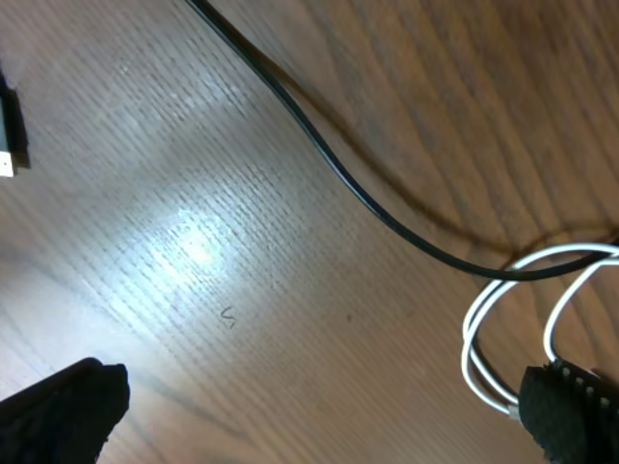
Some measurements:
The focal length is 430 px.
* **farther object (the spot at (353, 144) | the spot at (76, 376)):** spot at (353, 144)
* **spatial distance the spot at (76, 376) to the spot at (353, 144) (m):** 0.14
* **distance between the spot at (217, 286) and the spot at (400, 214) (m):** 0.11
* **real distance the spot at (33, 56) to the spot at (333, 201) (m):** 0.15
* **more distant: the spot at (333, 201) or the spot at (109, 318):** spot at (109, 318)
